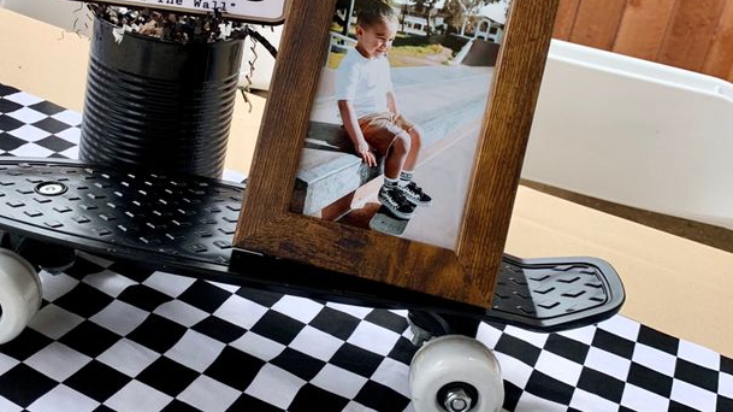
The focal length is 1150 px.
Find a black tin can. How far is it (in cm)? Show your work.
Location: (159, 103)
Edge pixels: (84, 100), (234, 105)
Size in the image = sqrt((234 - 84)**2 + (105 - 100)**2) = 150 px
Physical size ~ 9.7 cm
Distance = focal length * physical size / size in the image = 1150 * 9.7 / 150 = 74.4 cm
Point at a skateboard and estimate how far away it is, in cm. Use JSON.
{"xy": [206, 252], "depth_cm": 67.7}
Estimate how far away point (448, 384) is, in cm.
67.7
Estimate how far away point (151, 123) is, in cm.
74.4
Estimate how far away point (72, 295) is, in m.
0.750
